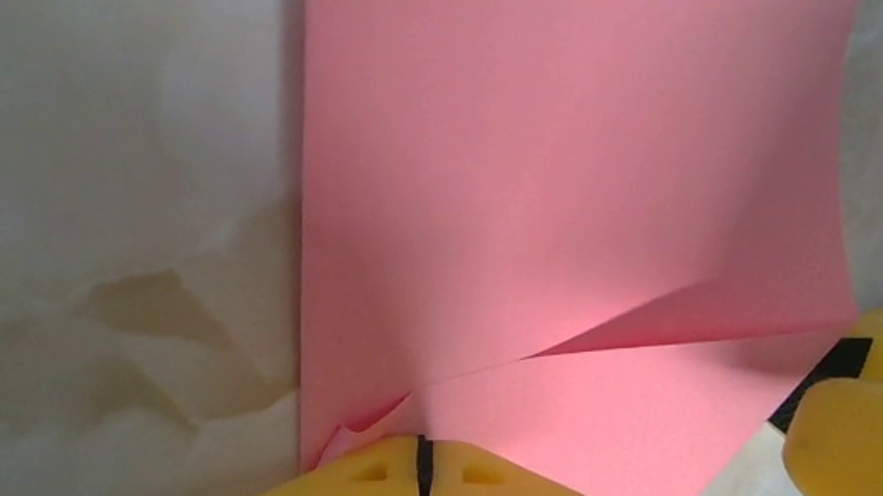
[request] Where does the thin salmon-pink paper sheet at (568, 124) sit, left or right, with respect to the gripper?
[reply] Right.
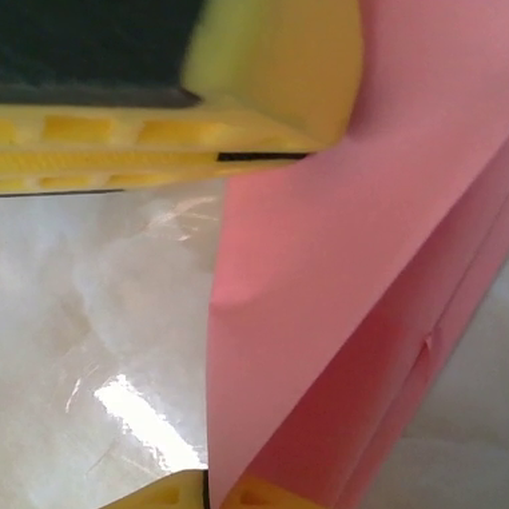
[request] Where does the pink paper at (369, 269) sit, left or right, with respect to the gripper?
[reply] Right.
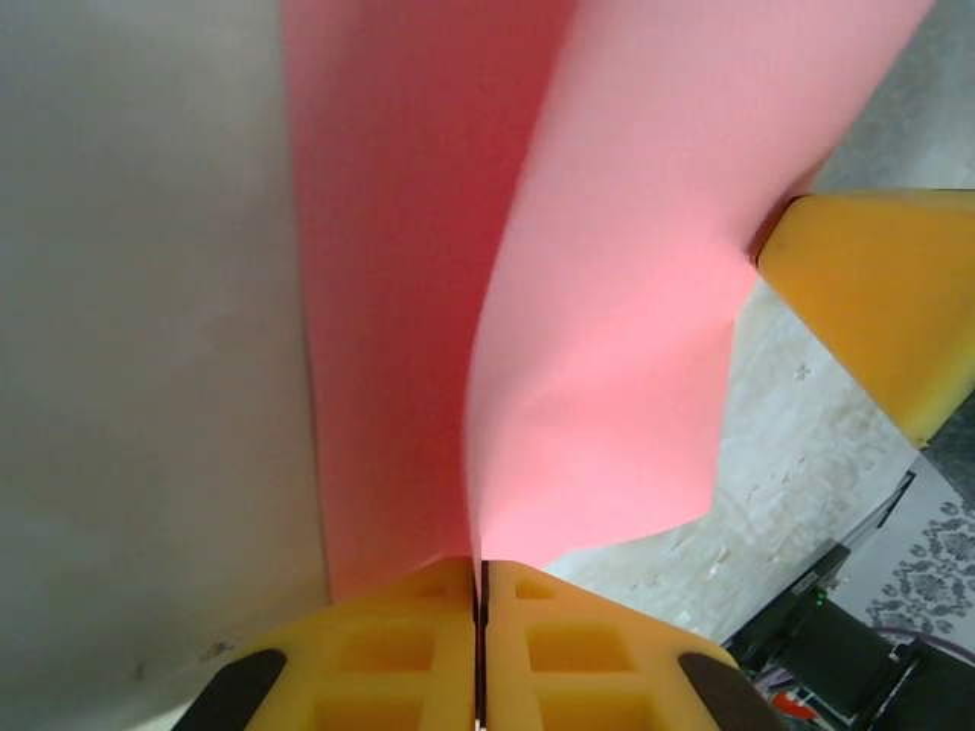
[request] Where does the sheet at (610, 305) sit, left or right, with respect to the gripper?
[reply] Right.
